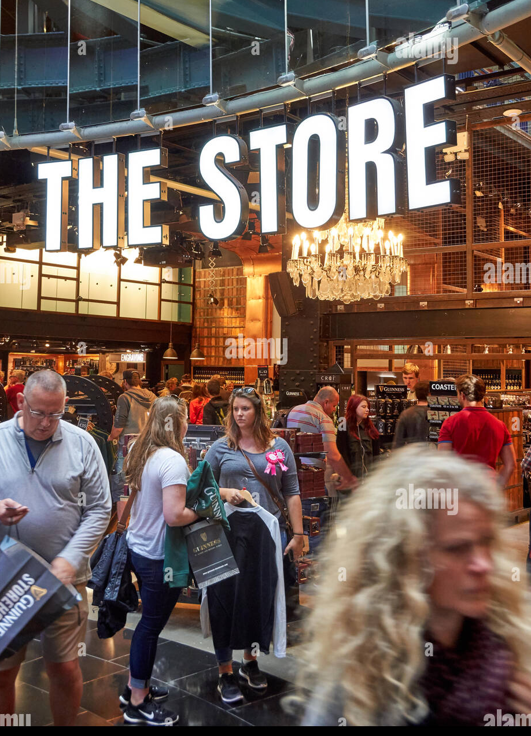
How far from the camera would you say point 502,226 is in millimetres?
8831

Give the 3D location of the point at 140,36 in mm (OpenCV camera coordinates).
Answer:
(-1206, -3209, 6268)

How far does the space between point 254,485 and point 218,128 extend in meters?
4.94

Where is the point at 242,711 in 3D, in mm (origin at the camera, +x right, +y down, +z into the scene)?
(-119, 1793, 3345)

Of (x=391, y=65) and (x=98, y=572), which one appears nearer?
(x=98, y=572)

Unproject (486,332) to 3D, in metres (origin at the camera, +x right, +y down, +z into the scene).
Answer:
(2.75, -0.44, 8.09)

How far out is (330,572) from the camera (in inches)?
54.9

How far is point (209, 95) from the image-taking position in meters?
5.61

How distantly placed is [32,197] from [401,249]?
20.5 ft

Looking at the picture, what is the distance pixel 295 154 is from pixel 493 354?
4.38m

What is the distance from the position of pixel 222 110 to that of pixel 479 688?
5.41 metres

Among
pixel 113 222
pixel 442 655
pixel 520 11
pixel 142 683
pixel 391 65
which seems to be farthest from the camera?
pixel 113 222

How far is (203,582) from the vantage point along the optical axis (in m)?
3.19

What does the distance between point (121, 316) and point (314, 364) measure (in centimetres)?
1190

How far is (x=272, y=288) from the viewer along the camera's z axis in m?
9.49

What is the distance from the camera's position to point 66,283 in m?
18.5

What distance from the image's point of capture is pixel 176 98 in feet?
19.7

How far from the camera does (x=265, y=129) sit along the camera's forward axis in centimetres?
574

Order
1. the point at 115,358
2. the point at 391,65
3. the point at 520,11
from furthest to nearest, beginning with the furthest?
the point at 115,358 > the point at 391,65 > the point at 520,11

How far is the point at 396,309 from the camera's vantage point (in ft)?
29.0

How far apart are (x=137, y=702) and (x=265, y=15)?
5.33 meters

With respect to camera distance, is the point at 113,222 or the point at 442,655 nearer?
the point at 442,655

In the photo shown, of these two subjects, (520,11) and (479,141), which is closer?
(520,11)
